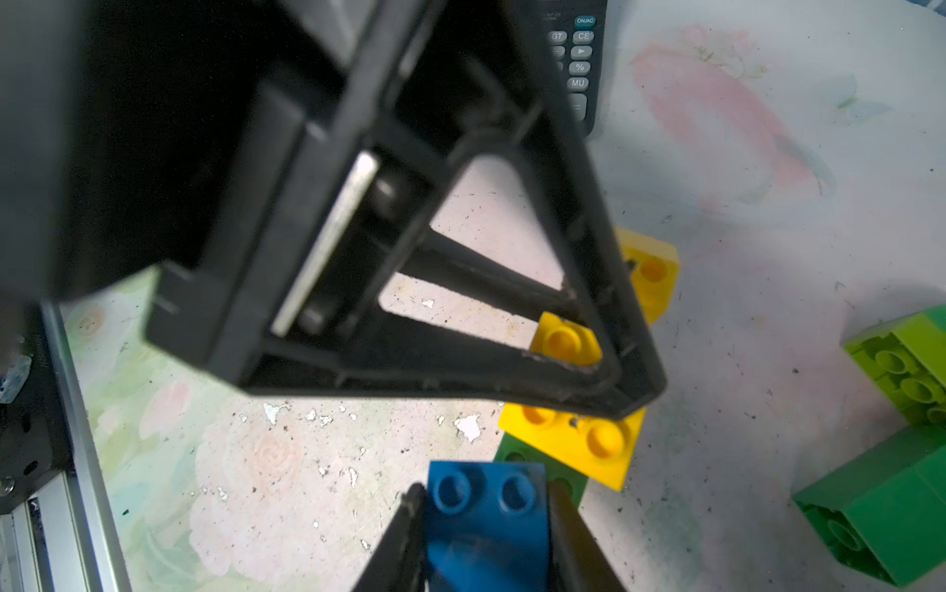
- end effector tip to the blue brick located at 486,515 distance: 1.7cm
